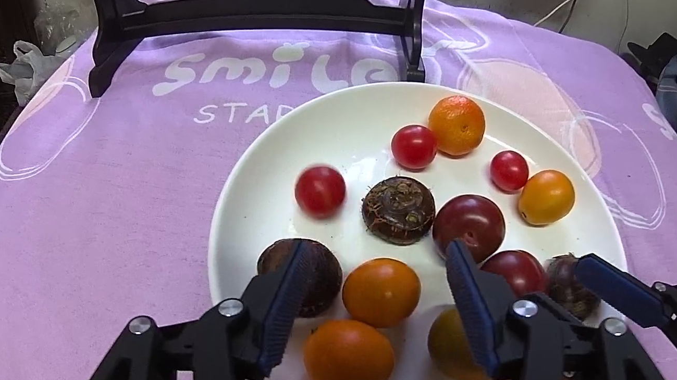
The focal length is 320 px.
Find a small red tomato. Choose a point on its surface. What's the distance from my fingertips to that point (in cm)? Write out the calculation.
Where the fingertips would meet: at (376, 251), depth ~ 13.1 cm
Small red tomato: at (319, 188), depth ~ 17.6 cm
Ahead = object depth - fingertip depth = 17.6 - 13.1 = 4.5 cm
Right of the fingertips ~ -3.2 cm
Down from the fingertips ~ -2.3 cm
Straight-line distance = sqrt(ahead**2 + right**2 + down**2) = sqrt(4.5**2 + (-3.2)**2 + (-2.3)**2) = 6.0 cm
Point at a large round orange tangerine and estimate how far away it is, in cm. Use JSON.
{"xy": [348, 359], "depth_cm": 11.1}
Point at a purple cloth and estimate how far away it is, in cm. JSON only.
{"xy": [122, 211], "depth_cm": 16.9}
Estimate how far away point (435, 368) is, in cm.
14.0
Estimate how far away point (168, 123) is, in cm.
22.2
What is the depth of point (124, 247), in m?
0.155
